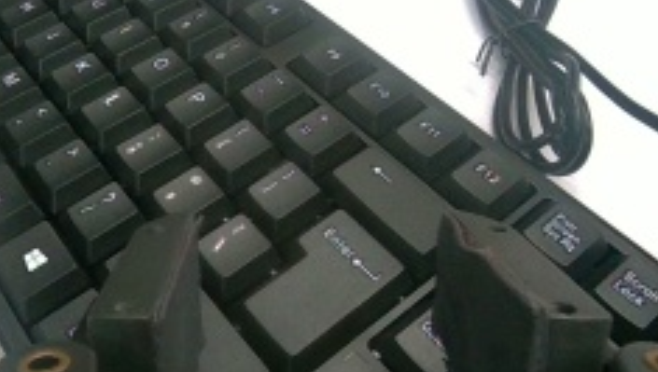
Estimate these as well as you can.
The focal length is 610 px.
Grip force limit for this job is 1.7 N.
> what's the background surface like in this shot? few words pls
Plain white surface
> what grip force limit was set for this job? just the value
1.7 N
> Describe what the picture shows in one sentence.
A black computer keyboard with a bundled black cable behind it, seen from just behind two dark gripper fingers.
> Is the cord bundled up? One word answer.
Yes
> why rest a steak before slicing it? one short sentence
Resting lets the meat hold on to more of its juices when cut.
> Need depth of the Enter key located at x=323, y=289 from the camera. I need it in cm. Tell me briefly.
Roughly 13.1 centimetres.
